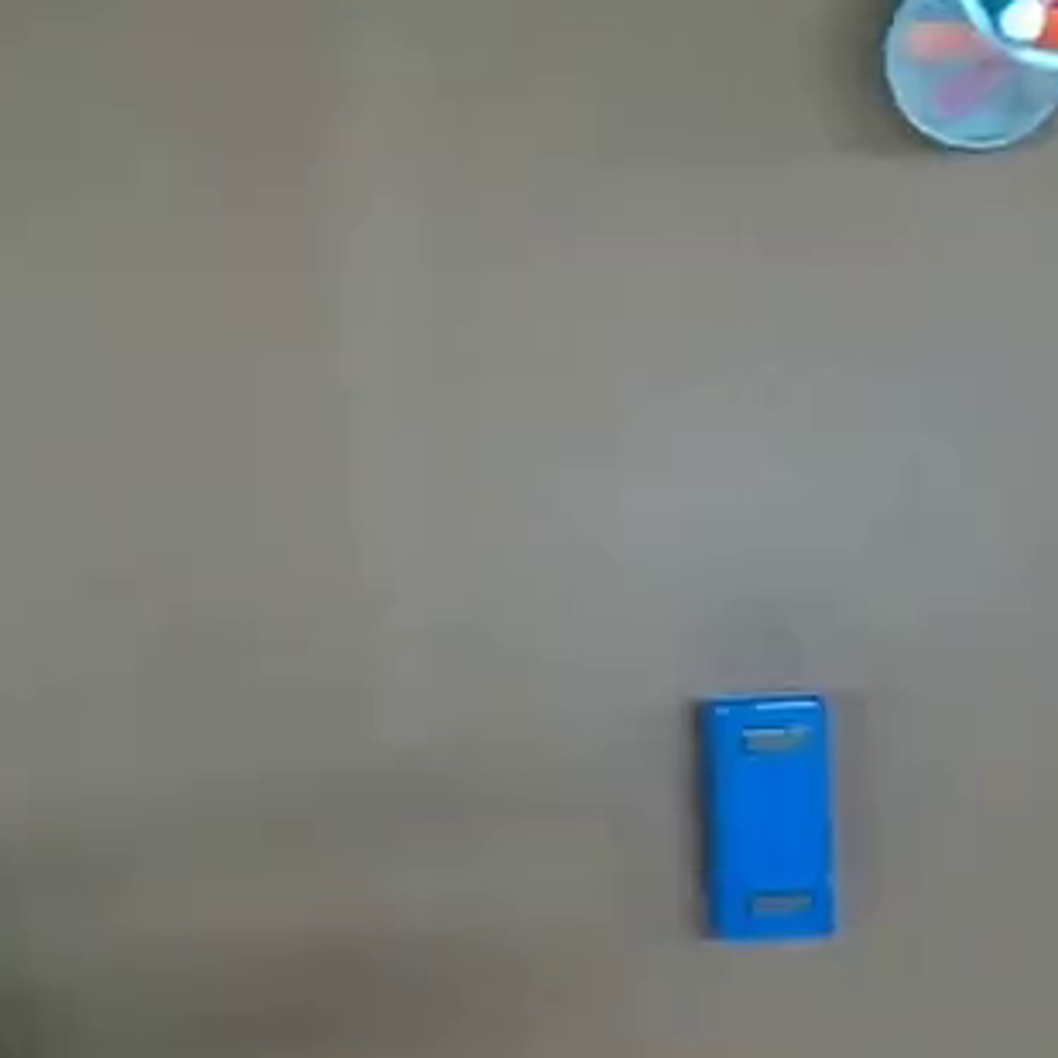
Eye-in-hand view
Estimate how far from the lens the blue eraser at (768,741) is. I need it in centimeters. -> 57.9 cm.
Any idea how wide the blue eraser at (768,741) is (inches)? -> I'd put it at 2.2 in.
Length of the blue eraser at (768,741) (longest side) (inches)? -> It comes to about 4.3 in.
